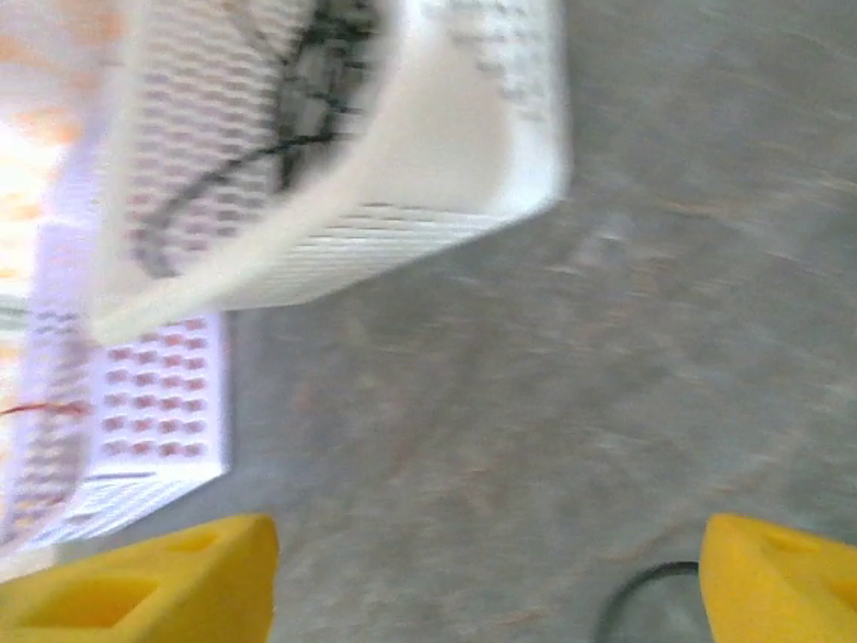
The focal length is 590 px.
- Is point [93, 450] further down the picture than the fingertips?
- No.
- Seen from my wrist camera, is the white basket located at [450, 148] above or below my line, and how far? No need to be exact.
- 0.05 m up in the wrist view.
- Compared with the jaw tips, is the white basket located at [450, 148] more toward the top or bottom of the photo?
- The white basket located at [450, 148] is closer to the top edge than the jaw tips.
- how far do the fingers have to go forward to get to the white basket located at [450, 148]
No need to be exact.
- Looks like 0.09 m.
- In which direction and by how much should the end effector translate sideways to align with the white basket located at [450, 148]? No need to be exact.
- 0.01 m to the left.
